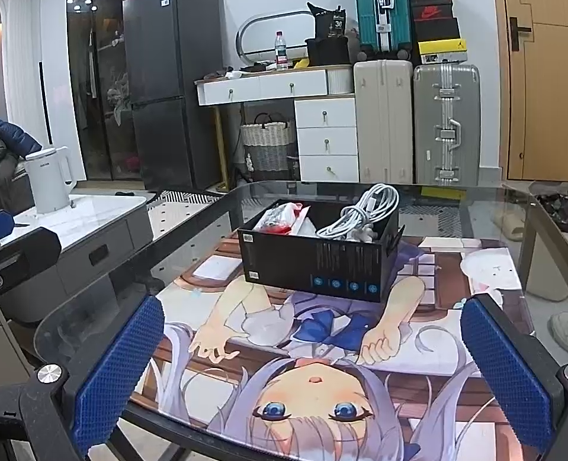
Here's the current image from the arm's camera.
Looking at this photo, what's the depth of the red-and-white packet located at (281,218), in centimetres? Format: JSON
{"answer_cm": 44.0}

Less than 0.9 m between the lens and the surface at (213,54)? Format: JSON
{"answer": false}

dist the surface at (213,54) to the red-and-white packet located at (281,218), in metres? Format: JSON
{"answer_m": 2.267}

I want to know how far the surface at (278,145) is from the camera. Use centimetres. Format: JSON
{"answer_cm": 212.2}

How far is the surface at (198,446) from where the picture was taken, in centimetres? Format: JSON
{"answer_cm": 24.9}

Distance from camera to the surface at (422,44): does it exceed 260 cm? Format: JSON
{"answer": false}

